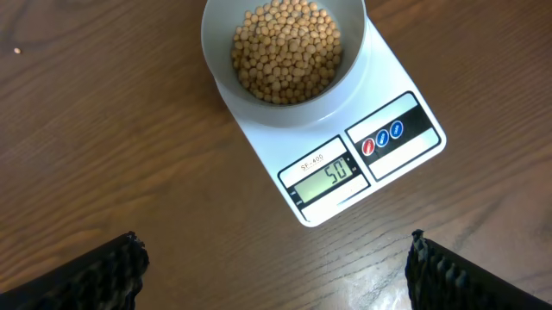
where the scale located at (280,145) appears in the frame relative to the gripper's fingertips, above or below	above
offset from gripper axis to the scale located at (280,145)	0.3 cm to the right / 3.4 cm down
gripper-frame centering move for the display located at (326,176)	4.5 cm to the right / 5.7 cm down
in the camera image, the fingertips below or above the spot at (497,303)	above
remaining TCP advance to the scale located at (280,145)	16.5 cm
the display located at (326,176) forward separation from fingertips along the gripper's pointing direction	15.1 cm
